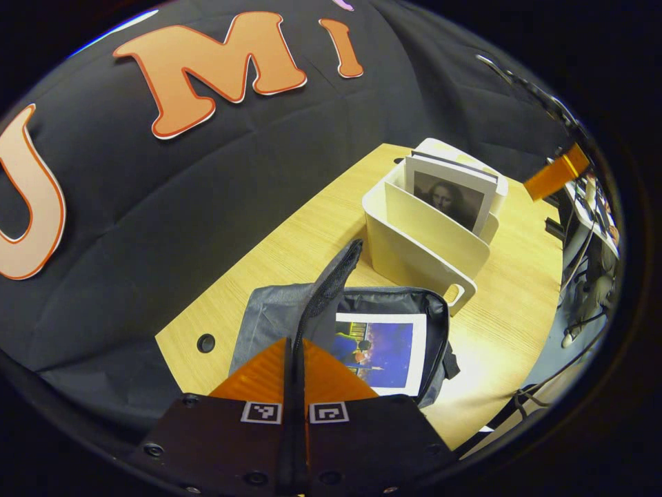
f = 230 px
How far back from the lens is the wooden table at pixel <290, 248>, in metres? 0.571 m
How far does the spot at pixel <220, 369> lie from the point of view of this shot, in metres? 0.371 m
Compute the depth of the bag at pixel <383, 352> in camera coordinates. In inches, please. 12.8 in
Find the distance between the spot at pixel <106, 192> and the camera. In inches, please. 7.7 in
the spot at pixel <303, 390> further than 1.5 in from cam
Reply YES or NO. YES
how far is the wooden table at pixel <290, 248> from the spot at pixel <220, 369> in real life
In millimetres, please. 386 mm
